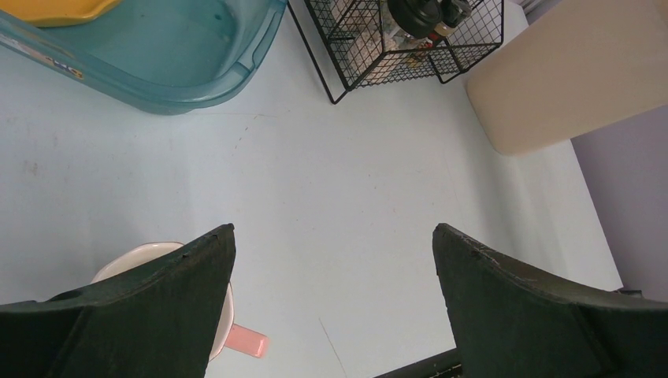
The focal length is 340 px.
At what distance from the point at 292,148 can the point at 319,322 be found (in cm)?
20.0

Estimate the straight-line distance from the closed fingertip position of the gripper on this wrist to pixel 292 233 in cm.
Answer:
23.3

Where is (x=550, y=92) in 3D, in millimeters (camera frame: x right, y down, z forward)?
(316, -143, 497)

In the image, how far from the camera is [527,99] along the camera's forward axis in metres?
0.53

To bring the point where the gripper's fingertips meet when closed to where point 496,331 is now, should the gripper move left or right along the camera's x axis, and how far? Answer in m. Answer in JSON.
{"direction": "right", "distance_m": 0.044}

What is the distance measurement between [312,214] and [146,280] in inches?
12.23

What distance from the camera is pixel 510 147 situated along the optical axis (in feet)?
1.92

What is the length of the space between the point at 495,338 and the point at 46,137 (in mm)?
367

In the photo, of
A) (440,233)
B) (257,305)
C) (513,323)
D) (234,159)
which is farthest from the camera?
(234,159)

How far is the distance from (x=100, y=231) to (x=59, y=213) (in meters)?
0.03

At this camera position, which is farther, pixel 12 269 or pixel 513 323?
pixel 12 269

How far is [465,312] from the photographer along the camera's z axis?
0.363 ft

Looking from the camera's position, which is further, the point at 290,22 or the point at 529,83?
the point at 529,83

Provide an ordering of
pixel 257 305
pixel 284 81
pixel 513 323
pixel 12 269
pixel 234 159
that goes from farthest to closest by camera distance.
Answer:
pixel 284 81 → pixel 234 159 → pixel 257 305 → pixel 12 269 → pixel 513 323

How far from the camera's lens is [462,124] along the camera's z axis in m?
0.58

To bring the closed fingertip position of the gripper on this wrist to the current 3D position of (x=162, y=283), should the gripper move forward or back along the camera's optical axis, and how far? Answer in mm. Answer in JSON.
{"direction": "back", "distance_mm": 62}

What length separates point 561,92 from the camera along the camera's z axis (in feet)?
1.59

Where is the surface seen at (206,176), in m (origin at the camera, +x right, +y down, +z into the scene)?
(-0.134, -0.014, 0.349)

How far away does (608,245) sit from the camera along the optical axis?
2.454 feet

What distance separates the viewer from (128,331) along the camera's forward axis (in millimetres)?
73

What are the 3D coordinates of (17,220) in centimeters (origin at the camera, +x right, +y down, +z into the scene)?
(-25.3, 2.5, 26.7)

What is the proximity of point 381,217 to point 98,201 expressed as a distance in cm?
30.6

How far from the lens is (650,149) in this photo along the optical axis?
68.7 centimetres

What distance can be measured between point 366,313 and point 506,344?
1.058 feet

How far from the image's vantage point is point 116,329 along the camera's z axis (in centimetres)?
6.9

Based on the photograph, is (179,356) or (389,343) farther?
(389,343)

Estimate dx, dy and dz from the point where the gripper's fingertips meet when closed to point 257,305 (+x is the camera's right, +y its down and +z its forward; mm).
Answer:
(-76, 96, 186)
